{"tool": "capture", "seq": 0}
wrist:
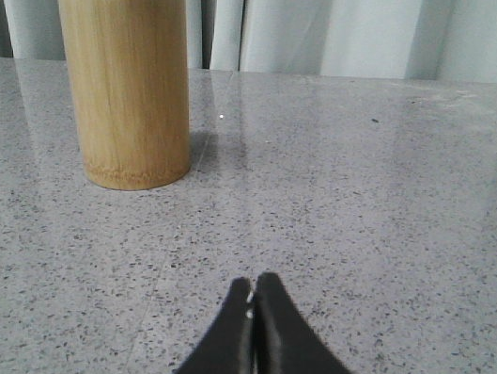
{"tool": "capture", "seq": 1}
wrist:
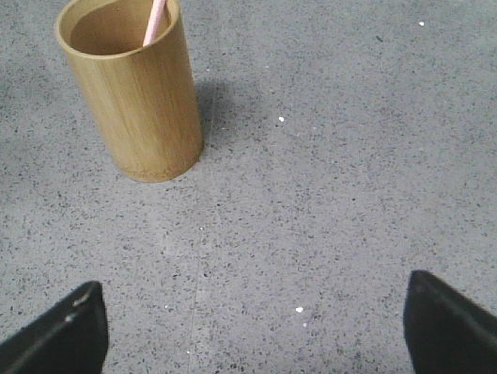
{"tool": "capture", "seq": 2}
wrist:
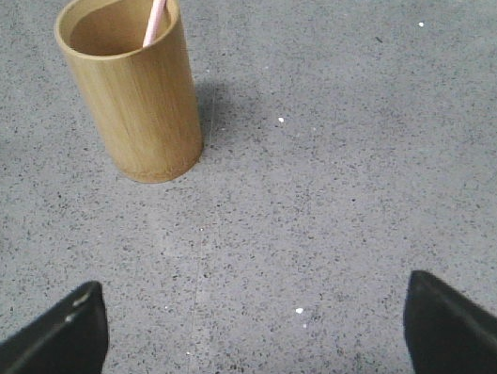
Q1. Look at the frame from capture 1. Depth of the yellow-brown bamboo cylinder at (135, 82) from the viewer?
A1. 295 mm

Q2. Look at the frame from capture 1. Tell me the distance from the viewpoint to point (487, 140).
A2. 399 mm

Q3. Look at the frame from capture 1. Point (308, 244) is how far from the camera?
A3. 346 mm

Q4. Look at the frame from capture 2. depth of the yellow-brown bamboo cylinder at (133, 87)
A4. 298 mm

